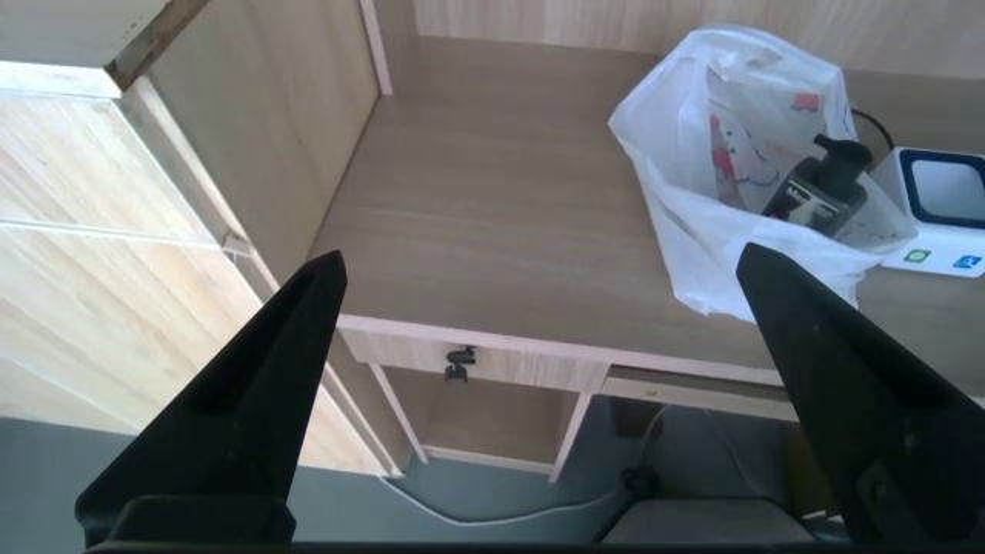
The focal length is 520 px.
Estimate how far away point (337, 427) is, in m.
0.742
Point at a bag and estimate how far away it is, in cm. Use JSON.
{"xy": [716, 123], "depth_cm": 57.6}
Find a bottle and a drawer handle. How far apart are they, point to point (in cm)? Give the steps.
Bottle: pixel (819, 199), depth ~ 43.3 cm
Drawer handle: pixel (459, 359), depth ~ 50.2 cm
Gap across the image ~ 34.1 cm
Depth gap = 50.2 - 43.3 = 6.9 cm
Distance = sqrt(gap across the image**2 + depth gap**2) = sqrt(34.1**2 + 6.9**2) = 34.8 cm
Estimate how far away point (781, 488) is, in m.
1.030
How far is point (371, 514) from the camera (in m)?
1.015
